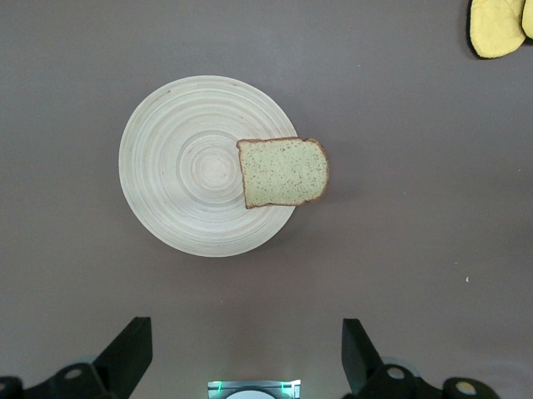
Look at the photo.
**Which of the bread @ <286, 170> or the slice @ <496, 33> survives longer if the picture is cropped upward from its bottom?**
the slice

**In this photo, which way should my eyes move to go from the bread @ <286, 170> to the slice @ <496, 33>, left or right?**
right

**Knock the slice @ <496, 33> into the bread @ <286, 170>: which way does the bread @ <286, 170> go on camera, left or right?**
left

**After mirroring the image top-to-bottom, is the plate @ <180, 174> on the left or right side?**
left

